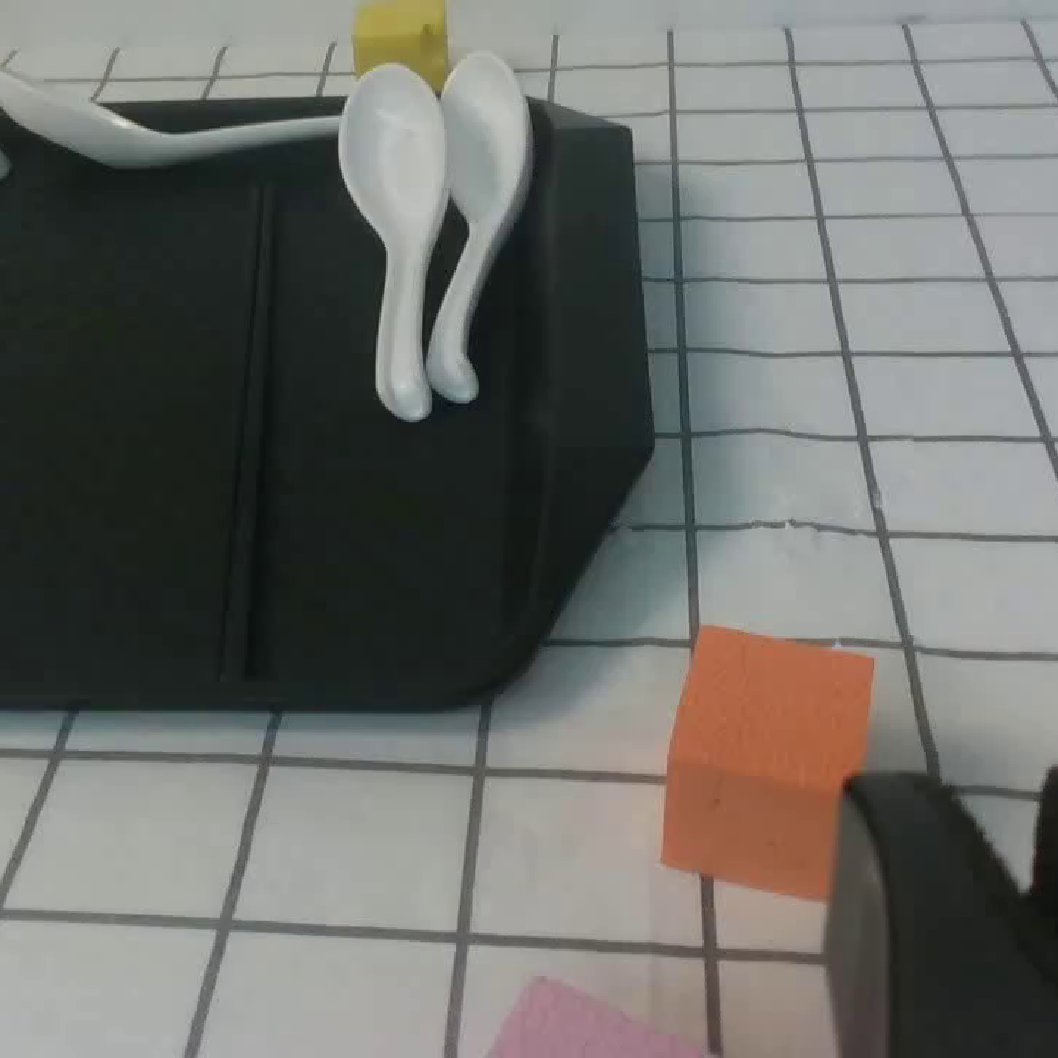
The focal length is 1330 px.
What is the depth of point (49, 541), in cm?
33.2
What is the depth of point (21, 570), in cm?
32.5
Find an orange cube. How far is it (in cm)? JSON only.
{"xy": [766, 758], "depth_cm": 22.9}
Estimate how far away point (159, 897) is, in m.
0.26
